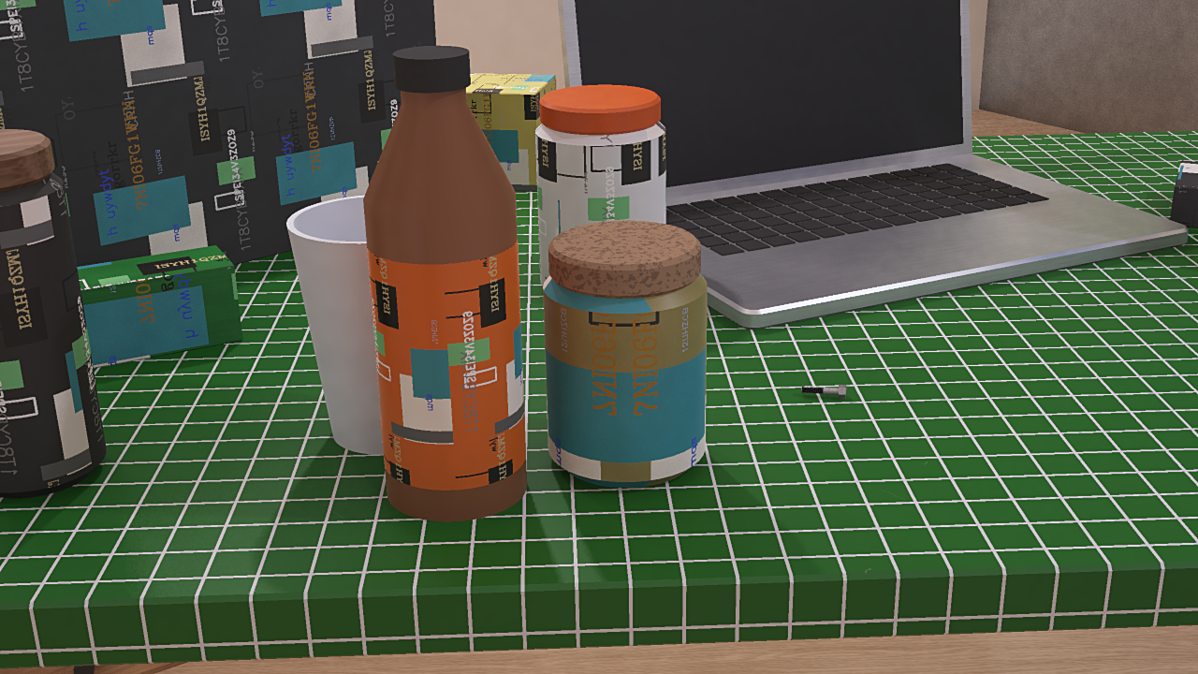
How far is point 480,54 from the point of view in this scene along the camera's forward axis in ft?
12.970

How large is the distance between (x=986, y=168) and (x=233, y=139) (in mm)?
554

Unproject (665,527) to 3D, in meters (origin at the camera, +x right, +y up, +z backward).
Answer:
(0.028, -0.080, -0.593)

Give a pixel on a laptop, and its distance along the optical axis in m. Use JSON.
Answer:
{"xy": [837, 153], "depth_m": 1.061}

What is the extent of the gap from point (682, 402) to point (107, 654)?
0.838 feet

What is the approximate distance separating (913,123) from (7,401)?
2.346ft

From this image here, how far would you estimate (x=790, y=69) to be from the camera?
1031 millimetres

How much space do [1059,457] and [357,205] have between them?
1.143 feet

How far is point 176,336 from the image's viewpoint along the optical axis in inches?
30.69

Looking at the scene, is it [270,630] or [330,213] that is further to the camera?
[330,213]

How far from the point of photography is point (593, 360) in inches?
23.63

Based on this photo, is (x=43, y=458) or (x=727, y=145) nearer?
(x=43, y=458)

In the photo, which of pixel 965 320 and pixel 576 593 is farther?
pixel 965 320

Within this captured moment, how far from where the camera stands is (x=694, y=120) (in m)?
1.005

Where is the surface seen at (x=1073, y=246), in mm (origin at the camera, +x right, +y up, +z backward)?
(299, 57, -893)

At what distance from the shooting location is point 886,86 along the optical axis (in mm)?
1069

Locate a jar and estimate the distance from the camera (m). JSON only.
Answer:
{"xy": [598, 160], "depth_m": 0.802}

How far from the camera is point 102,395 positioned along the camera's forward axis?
0.731 meters

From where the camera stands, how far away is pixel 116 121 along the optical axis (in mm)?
845
